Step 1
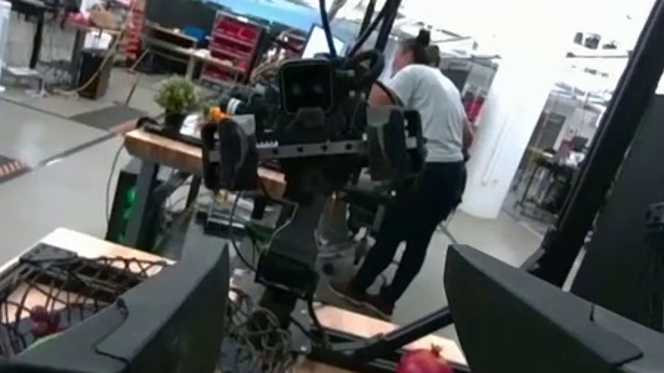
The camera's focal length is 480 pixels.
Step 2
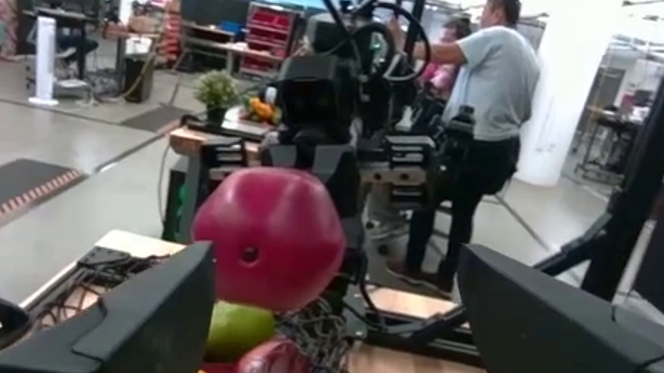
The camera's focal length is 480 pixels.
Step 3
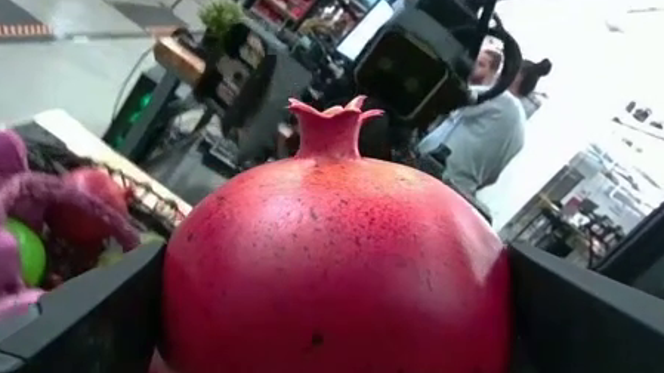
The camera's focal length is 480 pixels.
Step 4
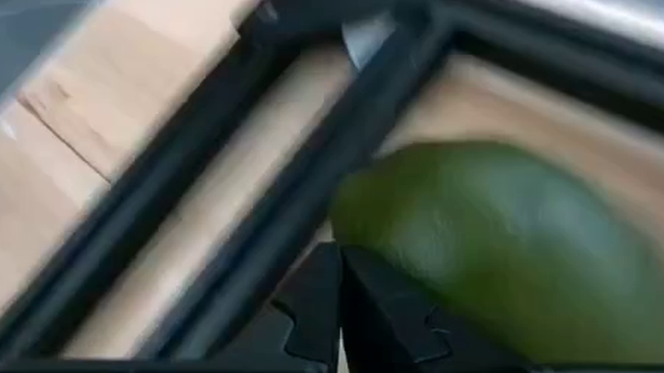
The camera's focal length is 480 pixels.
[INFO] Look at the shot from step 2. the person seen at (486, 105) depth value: 7.8 ft
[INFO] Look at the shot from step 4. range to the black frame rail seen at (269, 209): 0.5 ft
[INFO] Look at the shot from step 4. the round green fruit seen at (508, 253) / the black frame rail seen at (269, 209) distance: 0.3 ft
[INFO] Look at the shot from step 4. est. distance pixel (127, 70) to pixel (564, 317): 0.7 ft
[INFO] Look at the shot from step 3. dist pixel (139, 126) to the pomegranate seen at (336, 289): 6.1 ft
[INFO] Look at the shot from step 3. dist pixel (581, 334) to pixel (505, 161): 8.4 ft
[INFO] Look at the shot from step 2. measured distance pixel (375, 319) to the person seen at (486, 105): 6.2 ft
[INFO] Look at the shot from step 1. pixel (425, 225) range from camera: 8.5 ft
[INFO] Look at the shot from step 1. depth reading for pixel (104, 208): 9.7 ft
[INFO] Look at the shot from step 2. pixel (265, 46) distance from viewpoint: 17.7 ft
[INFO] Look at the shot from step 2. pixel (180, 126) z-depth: 5.7 ft
